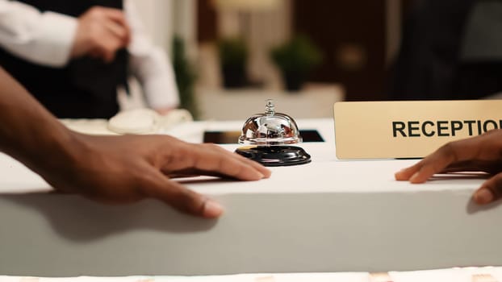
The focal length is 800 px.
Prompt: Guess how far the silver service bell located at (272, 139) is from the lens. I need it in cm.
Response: 89.7

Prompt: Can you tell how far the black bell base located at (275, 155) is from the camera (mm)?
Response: 907

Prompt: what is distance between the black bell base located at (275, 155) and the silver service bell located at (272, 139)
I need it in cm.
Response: 2.1

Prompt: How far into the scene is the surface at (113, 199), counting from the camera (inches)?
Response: 29.7

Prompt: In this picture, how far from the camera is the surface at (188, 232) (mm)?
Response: 779

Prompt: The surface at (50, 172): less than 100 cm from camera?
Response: yes

